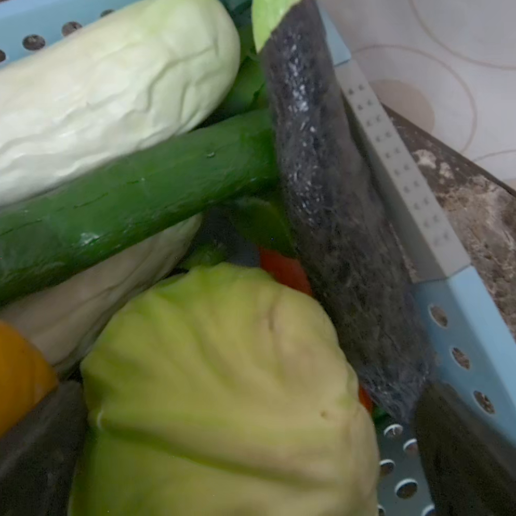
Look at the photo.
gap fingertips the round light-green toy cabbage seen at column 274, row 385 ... 1.4cm
